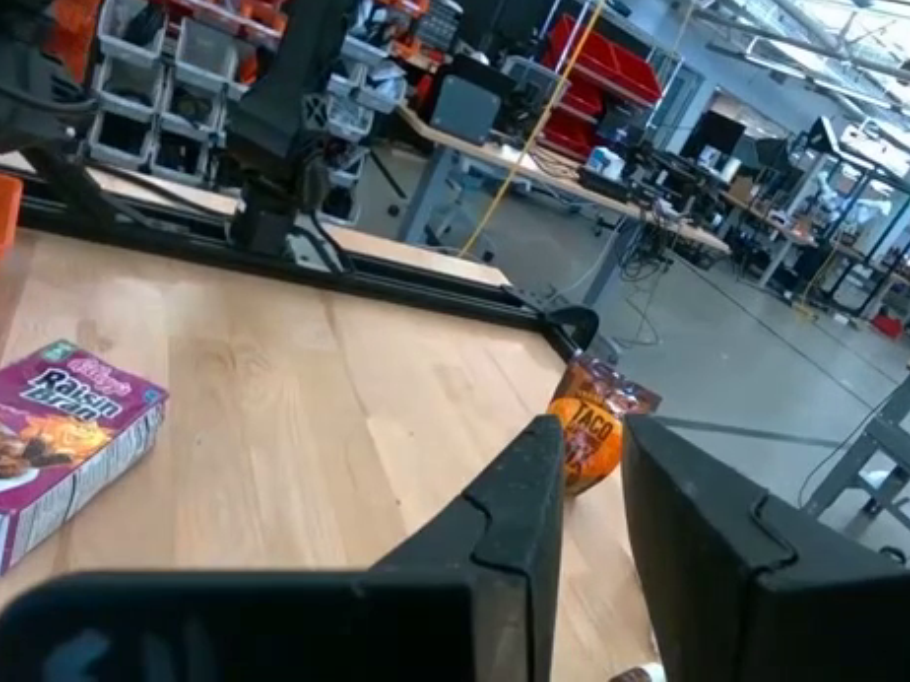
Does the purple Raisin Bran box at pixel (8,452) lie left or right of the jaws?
Confirmed: left.
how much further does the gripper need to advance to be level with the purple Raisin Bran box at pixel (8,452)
15.6 centimeters.
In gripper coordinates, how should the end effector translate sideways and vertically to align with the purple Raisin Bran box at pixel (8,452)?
You'd move 25.0 centimeters left and 9.9 centimeters down.
